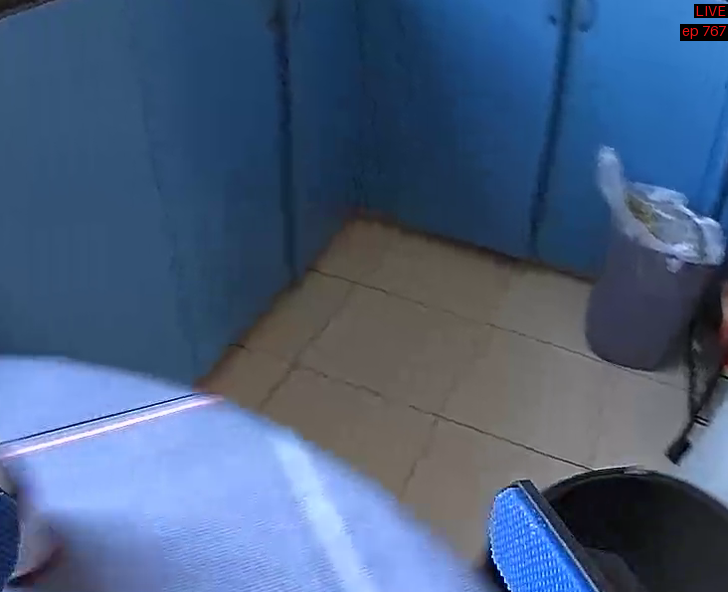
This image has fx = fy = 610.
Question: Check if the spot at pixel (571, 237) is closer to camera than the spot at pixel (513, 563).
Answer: no

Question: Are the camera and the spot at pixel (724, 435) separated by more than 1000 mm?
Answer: no

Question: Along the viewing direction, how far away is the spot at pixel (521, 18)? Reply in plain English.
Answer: Close to 1141 mm.

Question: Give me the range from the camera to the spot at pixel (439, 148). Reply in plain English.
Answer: 1394 mm, roughly.

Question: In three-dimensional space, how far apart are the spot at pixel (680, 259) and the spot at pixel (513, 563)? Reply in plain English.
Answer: Roughly 1094 mm in a straight line.

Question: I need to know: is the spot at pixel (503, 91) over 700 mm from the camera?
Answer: yes

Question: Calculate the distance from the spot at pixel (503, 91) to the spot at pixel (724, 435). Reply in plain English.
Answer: It comes to 814 mm.

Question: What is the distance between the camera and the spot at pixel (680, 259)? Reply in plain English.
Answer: The depth is 1030 mm.

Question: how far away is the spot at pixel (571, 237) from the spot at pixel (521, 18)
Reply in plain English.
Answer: Around 510 mm.

